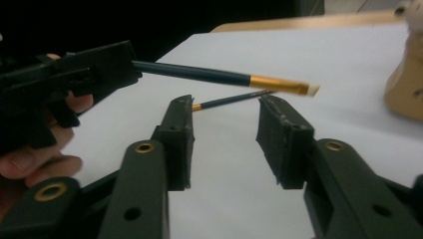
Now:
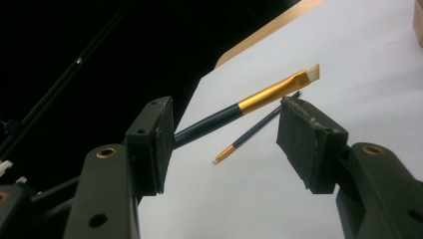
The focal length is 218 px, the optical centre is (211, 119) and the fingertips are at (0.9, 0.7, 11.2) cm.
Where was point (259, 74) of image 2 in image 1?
[252, 58]
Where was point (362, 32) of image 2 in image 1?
[349, 67]
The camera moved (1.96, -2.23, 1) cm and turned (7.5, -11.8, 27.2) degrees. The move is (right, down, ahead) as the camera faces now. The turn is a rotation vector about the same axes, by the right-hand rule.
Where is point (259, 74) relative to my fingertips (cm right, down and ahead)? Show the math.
In image 1: (252, 58)
Lens distortion: small
Without the rotation = (252, 58) rotated by (-7.5, 11.8, -27.2) degrees = (270, 62)
Disparity in y = 62 - 74 = -12 px
Pixels from centre = 62 - 119 = -57 px
Depth = (focal length · move down - pixels from centre · move ahead) / disparity = (218 · (-2.23) - (-57) · 1) / (-12) = (-486.14 - (-57)) / (-12) = -429.14 / (-12) = 35.8 cm
Right of the camera ≈ 8.0 cm
Down from the camera ≈ -7.5 cm
Offset = (right, down, depth) - fingertips = (8.0, -7.5, 35.8) - (0.9, 0.7, 11.2) = (7.1, -8.2, 24.6) cm
Between the fingers? no
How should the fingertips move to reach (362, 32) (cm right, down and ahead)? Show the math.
In image 1: (349, 67)
Lens distortion: small
Without the rotation = (349, 67) rotated by (-7.5, 11.8, -27.2) degrees = (373, 16)
Disparity in y = 16 - 32 = -16 px
Pixels from centre = 16 - 119 = -103 px
Depth = (focal length · move down - pixels from centre · move ahead) / disparity = (218 · (-2.23) - (-103) · 1) / (-16) = (-486.14 - (-103)) / (-16) = -383.14 / (-16) = 23.9 cm
Right of the camera ≈ 16.8 cm
Down from the camera ≈ -9.7 cm
Offset = (right, down, depth) - fingertips = (16.8, -9.7, 23.9) - (0.9, 0.7, 11.2) = (15.9, -10.4, 12.7) cm
Between the fingers? no
